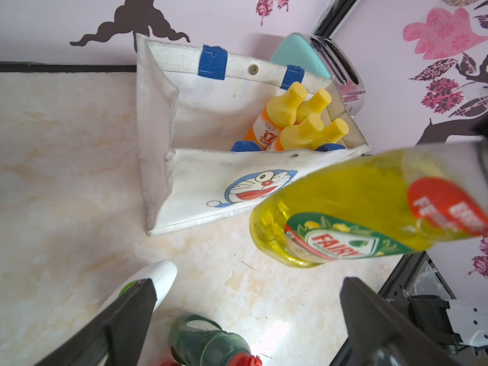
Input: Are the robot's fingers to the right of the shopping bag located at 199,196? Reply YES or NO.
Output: YES.
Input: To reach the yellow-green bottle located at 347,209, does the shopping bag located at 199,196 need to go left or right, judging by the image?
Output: Right.
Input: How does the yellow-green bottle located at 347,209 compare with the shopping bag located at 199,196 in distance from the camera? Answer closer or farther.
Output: Closer.
